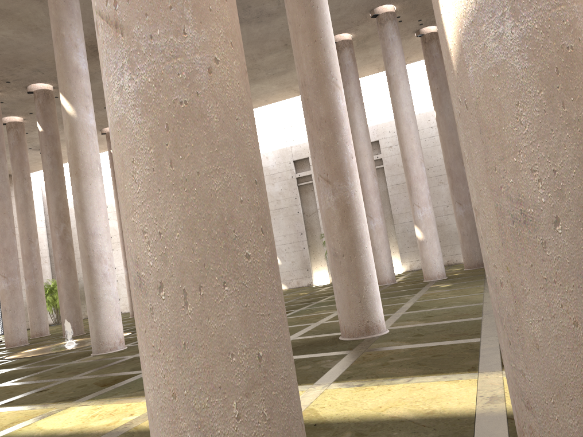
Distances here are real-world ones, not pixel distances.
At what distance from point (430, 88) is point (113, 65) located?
21.3 metres

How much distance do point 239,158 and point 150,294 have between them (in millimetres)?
798

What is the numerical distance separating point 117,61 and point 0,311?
1384 inches

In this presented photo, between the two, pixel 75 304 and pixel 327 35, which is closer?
pixel 327 35

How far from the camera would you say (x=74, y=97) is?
521 inches

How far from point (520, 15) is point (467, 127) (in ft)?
2.03

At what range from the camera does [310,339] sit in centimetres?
953

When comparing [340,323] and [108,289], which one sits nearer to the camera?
[340,323]

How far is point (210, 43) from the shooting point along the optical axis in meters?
2.58

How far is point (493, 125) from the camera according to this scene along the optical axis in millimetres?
2723

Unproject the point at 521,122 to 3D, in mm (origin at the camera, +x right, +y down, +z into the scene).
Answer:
(1186, -496, 2624)

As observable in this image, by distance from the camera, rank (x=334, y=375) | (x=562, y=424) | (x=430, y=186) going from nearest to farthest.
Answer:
(x=562, y=424)
(x=334, y=375)
(x=430, y=186)

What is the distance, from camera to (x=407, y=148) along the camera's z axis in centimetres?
1898

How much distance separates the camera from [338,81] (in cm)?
915

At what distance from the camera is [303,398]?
5.45 m

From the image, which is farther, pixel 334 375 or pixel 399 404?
pixel 334 375

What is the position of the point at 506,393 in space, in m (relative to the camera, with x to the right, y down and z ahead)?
(1.92, 1.56, 4.53)

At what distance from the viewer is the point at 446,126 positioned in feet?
70.9

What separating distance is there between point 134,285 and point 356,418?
9.13 feet

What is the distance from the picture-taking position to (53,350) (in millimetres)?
15933

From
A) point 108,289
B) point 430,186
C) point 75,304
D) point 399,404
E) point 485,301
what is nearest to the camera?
point 399,404

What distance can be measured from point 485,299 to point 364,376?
603cm

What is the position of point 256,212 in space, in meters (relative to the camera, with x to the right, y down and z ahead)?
(-0.18, -0.03, 2.61)
